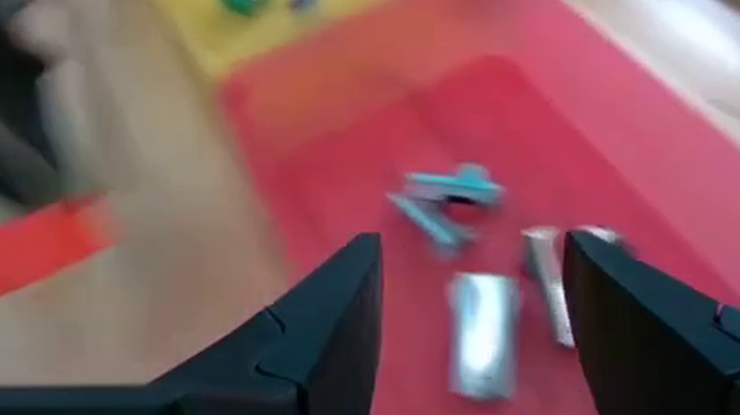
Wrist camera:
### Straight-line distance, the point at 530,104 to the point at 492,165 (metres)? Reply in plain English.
Taking depth into account, the point at 530,104 and the point at 492,165 are 0.051m apart.

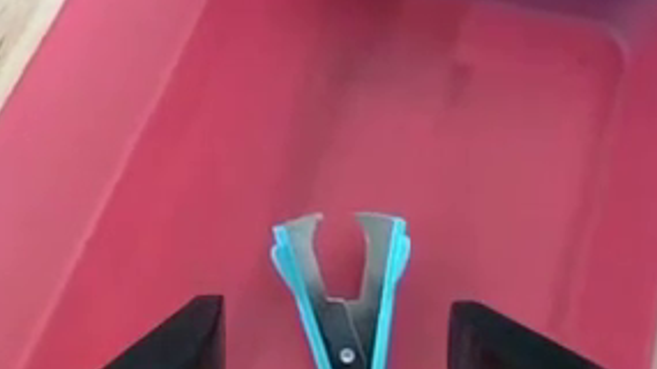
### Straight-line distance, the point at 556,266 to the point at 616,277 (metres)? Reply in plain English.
Taking depth into account, the point at 556,266 and the point at 616,277 are 0.019m apart.

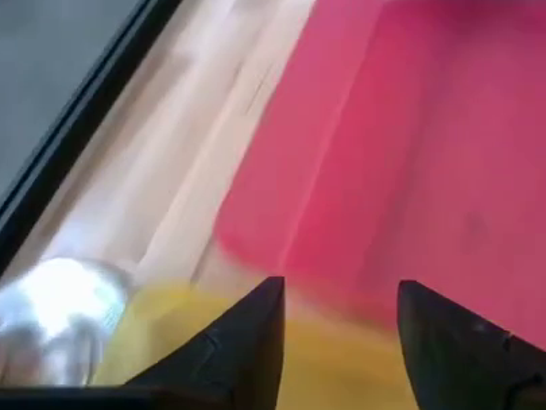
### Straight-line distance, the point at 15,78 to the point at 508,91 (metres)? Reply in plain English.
Taking depth into account, the point at 15,78 and the point at 508,91 are 2.116m apart.

